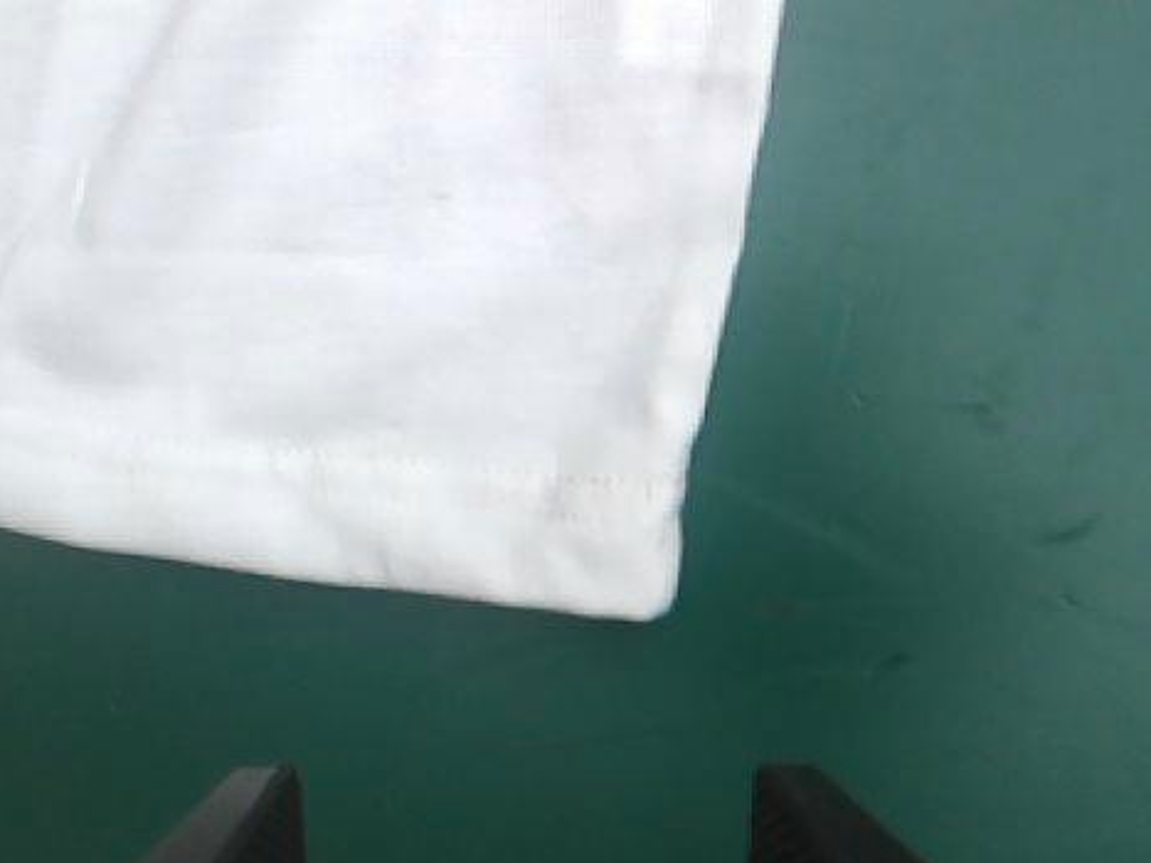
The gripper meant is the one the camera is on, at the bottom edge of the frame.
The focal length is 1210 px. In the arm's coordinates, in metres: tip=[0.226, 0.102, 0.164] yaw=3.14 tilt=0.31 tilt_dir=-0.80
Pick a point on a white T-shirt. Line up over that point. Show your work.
White T-shirt: at (311, 289)
Where the gripper would land: (621, 659)
Offset right in the image: about -0.054 m
Offset up in the image: about 0.061 m
Image right, in the arm's axes = (cos(yaw), sin(yaw)) = (cos(3.14), sin(3.14)) = (-1.000, 0.002)
Image up, in the arm's axes = (-sin(yaw), cos(yaw)) = (-0.002, -1.000)
Move = offset right * image right + offset up * image up = -0.054 * (-1.000, 0.002) + 0.061 * (-0.002, -1.000) = (0.054, -0.061) m
Target = tip + move = (0.226, 0.102) + (0.054, -0.061) = (0.280, 0.041) m
Length of the move = sqrt(0.054^2 + (-0.061)^2) = 0.081 m
Lined up already (within 0.02 m)? 0.081 >= 0.02, so no
